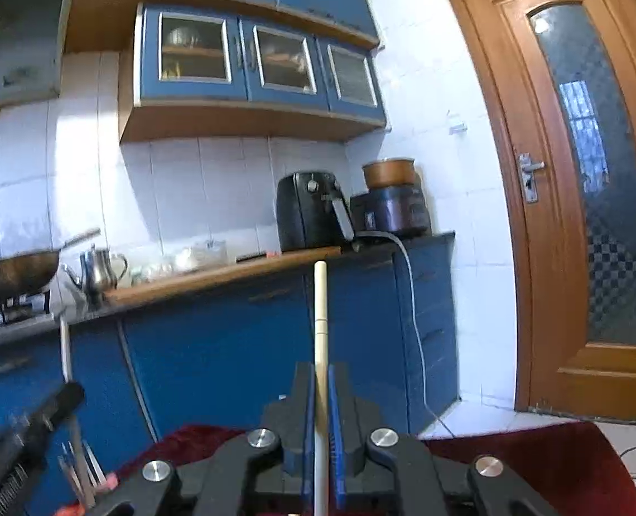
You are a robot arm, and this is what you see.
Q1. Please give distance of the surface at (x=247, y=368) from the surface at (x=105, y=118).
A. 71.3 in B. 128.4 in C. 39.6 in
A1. C

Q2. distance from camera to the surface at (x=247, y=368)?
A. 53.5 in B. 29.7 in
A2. B

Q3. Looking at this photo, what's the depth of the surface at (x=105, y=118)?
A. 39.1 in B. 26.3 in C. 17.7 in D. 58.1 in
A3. A

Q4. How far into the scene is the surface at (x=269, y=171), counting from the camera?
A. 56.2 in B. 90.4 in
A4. A

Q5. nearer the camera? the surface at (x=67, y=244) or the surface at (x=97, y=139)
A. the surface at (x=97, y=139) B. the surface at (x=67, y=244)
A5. B

